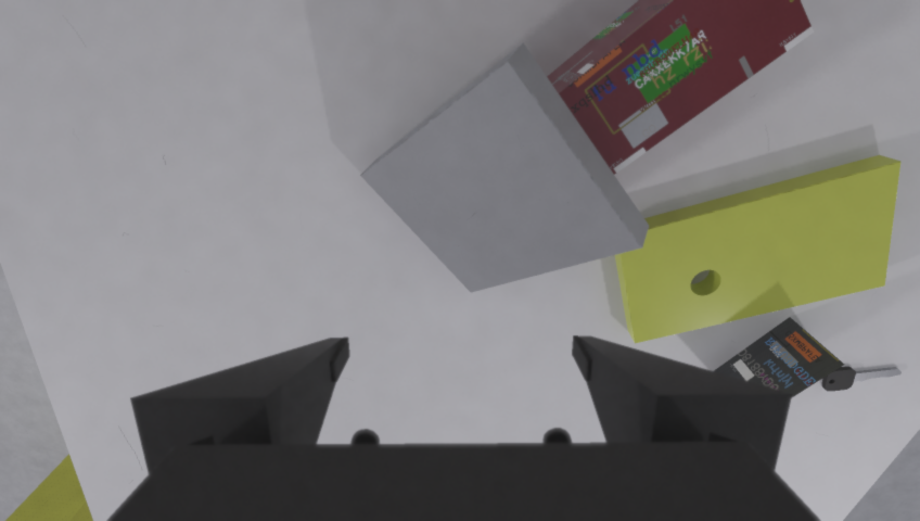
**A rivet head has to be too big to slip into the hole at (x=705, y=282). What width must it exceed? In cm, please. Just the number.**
1.8

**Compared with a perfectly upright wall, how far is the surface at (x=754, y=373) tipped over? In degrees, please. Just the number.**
0

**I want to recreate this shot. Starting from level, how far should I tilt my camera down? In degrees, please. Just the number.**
63

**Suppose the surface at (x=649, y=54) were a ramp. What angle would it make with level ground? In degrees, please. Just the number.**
0

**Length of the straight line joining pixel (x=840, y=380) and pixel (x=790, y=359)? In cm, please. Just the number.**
7.7

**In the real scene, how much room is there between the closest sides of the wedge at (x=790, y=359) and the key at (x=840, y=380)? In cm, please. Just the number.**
3.6

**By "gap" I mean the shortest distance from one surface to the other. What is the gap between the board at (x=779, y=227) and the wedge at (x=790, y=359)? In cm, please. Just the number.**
1.9

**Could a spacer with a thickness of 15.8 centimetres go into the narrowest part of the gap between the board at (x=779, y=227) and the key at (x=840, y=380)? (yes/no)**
No.

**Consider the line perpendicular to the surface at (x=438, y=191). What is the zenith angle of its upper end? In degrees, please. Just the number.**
34

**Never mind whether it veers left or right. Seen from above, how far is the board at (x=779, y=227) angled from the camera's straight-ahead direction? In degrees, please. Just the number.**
71

